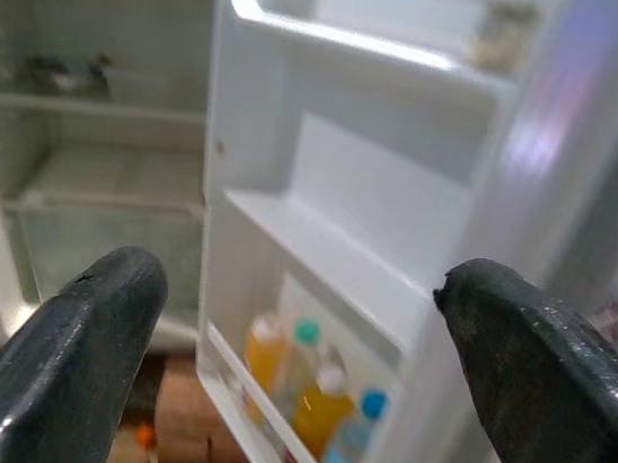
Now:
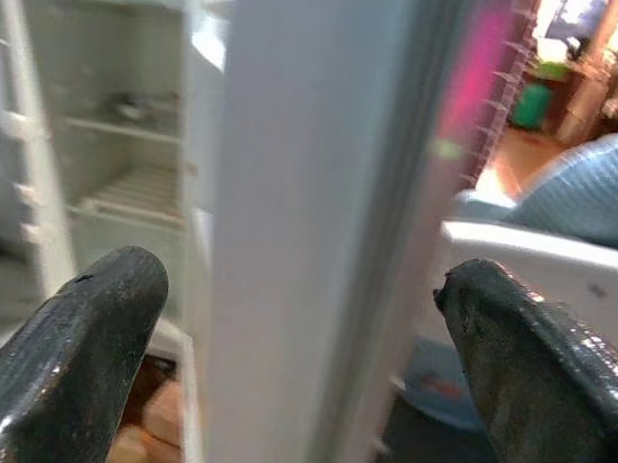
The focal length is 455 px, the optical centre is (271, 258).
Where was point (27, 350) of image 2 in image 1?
on the gripper
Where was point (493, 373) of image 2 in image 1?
on the gripper
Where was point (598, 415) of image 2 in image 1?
on the gripper
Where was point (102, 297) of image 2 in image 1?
on the gripper
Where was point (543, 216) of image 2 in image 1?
out of view
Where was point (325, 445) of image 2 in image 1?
hidden
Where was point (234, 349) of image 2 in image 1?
hidden
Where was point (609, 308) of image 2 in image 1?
out of view
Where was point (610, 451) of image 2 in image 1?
on the gripper
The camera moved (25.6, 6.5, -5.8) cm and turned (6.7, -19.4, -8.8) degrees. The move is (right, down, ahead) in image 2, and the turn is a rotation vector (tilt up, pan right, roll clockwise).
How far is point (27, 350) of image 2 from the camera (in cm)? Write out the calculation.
Same point in image 1: it moves with the camera, so can't triangulate
Depth by eye ≈ 6.3 cm
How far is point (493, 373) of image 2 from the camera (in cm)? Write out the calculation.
Same point in image 1: it moves with the camera, so can't triangulate
Depth by eye ≈ 8.1 cm
